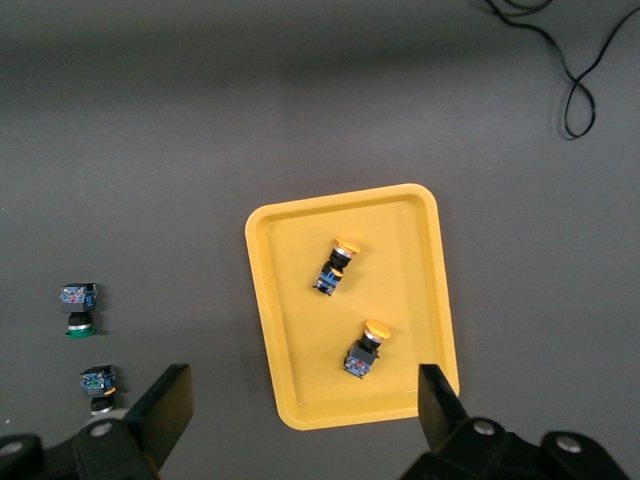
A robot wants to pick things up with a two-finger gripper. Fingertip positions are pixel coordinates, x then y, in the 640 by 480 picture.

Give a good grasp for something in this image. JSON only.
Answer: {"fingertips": [[66, 315], [96, 277]]}

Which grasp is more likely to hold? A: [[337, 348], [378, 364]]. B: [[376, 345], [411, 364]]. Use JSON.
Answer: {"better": "A", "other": "finger_hits_object"}

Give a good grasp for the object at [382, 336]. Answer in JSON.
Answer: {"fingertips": [[349, 335], [383, 356]]}

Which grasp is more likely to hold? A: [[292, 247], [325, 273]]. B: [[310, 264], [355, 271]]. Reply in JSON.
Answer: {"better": "B", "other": "finger_hits_object"}

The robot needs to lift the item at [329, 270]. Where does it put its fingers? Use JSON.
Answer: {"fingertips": [[320, 255], [350, 273]]}

